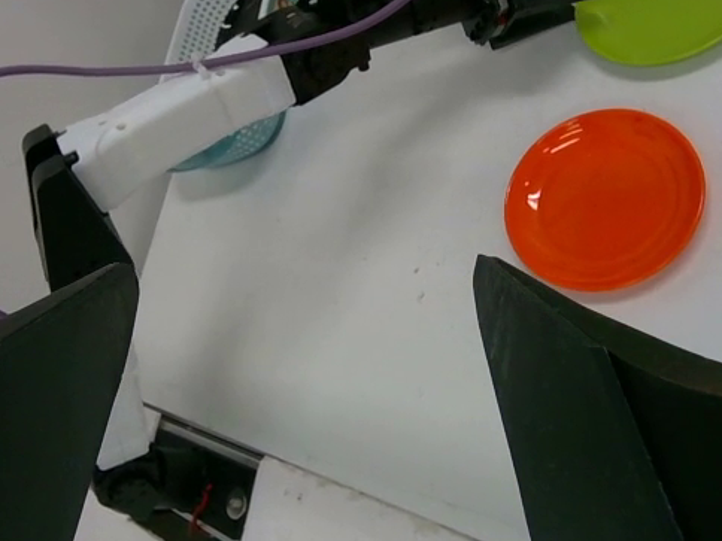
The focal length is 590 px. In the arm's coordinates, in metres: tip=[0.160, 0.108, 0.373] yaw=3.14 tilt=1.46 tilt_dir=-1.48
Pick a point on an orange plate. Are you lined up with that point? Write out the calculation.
Orange plate: at (609, 191)
Spot straight below the gripper: (694, 437)
Offset right in the picture ≈ -0.002 m
Offset up in the picture ≈ 0.178 m
Picture right, in the arm's axes = (cos(yaw), sin(yaw)) = (cos(3.14), sin(3.14)) = (-1.000, 0.002)
Picture up, in the arm's axes = (-sin(yaw), cos(yaw)) = (-0.002, -1.000)
Move = offset right × picture right + offset up × picture up = -0.002 × (-1.000, 0.002) + 0.178 × (-0.002, -1.000) = (0.002, -0.178) m
Target = tip + move = (0.160, 0.108) + (0.002, -0.178) = (0.162, -0.070) m
Distance to move = √(0.002² + (-0.178)²) = 0.178 m
Lined up (within 0.02 m)? 0.178 ≥ 0.02, so no
